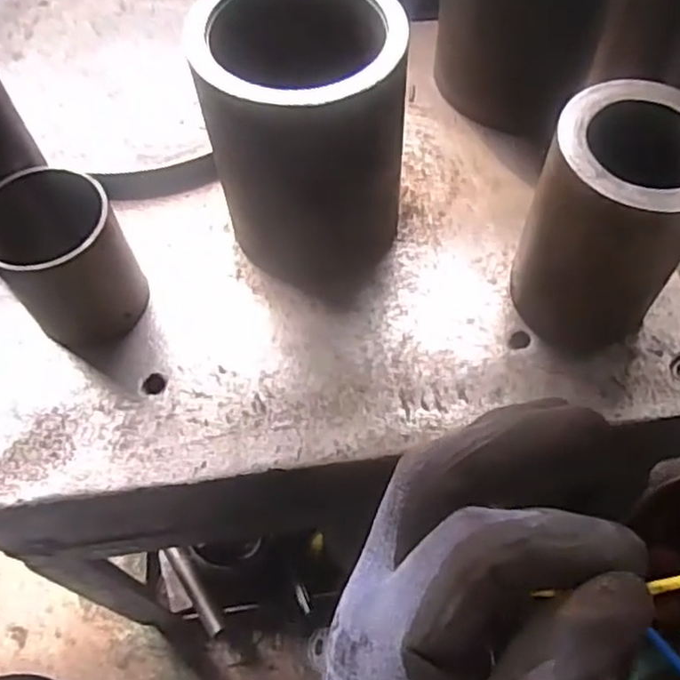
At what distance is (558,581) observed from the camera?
184 mm

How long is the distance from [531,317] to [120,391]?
255mm

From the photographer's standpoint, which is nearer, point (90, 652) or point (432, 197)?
point (432, 197)

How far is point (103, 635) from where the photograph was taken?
0.763m

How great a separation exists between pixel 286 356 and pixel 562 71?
0.895 ft

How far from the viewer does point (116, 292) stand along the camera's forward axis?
417 millimetres

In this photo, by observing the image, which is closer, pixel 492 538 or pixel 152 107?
pixel 492 538

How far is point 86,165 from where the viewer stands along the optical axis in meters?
0.476

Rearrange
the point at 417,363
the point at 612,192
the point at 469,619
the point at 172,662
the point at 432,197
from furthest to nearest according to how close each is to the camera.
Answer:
the point at 172,662
the point at 432,197
the point at 417,363
the point at 612,192
the point at 469,619

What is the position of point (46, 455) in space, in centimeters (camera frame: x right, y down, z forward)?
(-16.5, 6.5, 40.4)

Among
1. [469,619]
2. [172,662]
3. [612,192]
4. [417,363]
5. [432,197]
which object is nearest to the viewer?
[469,619]

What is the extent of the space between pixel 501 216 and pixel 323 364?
16.7 cm

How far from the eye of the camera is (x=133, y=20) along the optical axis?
0.553 m

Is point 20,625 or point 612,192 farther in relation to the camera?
point 20,625

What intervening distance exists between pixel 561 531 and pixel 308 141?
0.222 meters

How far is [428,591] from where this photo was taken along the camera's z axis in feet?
0.613

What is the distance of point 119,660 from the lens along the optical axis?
0.750 meters

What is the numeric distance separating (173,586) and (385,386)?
45.4cm

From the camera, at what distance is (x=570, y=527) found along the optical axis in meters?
0.189

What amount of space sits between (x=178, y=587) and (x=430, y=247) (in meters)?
0.489

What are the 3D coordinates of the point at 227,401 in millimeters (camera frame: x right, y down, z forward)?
(-66, 36, 414)

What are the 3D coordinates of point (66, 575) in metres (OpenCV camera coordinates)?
(-0.198, 0.171, 0.523)

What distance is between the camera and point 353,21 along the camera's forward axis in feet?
1.279
